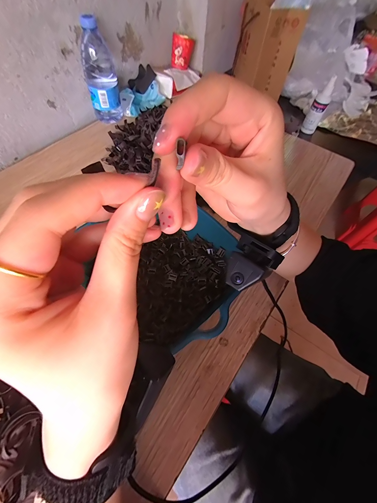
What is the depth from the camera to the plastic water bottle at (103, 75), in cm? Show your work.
Edge pixels: (84, 14), (112, 123)
True size across the line of sight ≈ 26.4 cm
Size in the image = sqrt((112 - 84)^2 + (123 - 14)^2) = 113 px
Focal length ≈ 230 px
Distance = focal length * true size / size in the image = 230 * 26.4 / 113 = 53.7 cm
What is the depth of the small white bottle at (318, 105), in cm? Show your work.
Edge pixels: (335, 75), (304, 134)
True size across the line of sight ≈ 16.9 cm
Size in the image = sqrt((335 - 304)^2 + (134 - 75)^2) = 67 px
Distance = focal length * true size / size in the image = 230 * 16.9 / 67 = 58.0 cm
